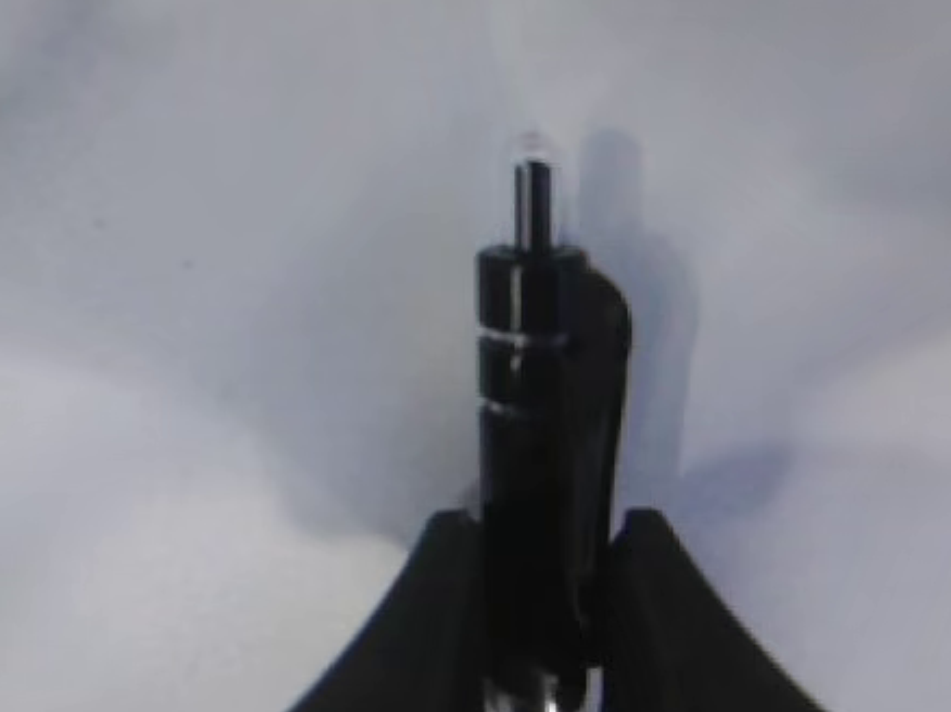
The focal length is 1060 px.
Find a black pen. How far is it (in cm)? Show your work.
Position in the image: (541, 404)
Edges: (478, 518), (608, 519)
Size in pixels = √((608 − 478)² + (519 − 518)²) = 130 px
Actual size ≈ 1.4 cm
Distance from the camera = focal length × actual size / size in pixels = 1060 × 1.4 / 130 = 11.4 cm
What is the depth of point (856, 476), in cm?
13.1
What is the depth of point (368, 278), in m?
0.124
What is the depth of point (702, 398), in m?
0.129
